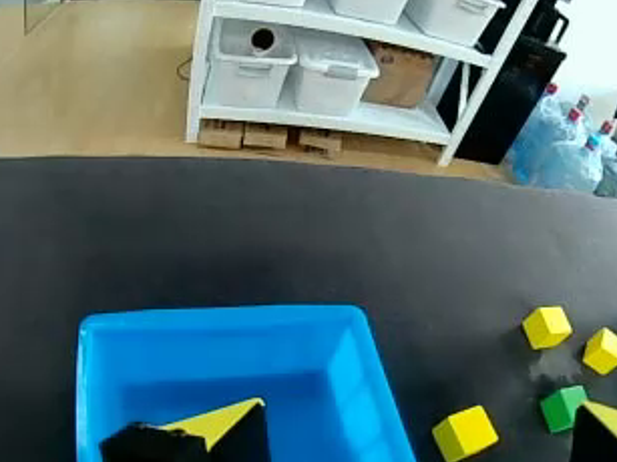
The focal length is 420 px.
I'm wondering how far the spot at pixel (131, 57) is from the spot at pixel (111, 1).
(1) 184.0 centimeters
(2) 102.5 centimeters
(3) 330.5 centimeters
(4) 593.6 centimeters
2
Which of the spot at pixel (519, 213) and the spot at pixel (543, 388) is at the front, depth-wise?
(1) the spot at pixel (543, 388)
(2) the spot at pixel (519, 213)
1
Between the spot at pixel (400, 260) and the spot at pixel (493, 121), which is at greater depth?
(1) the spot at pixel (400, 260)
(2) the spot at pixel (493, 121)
2
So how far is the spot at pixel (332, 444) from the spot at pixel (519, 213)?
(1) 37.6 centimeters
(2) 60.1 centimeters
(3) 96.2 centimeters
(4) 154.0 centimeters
1
